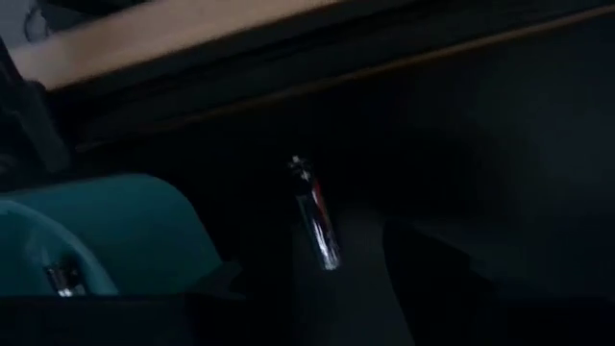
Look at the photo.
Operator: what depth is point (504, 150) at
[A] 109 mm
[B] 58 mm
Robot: A
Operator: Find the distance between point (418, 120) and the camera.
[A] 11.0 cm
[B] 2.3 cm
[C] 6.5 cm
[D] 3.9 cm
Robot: A
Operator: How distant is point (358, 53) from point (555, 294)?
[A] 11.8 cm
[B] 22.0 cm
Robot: A
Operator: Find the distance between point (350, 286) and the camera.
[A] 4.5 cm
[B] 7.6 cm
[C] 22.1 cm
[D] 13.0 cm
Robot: D
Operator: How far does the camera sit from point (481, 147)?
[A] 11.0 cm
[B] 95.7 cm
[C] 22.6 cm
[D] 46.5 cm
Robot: A
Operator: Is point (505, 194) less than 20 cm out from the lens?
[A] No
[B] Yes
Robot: B
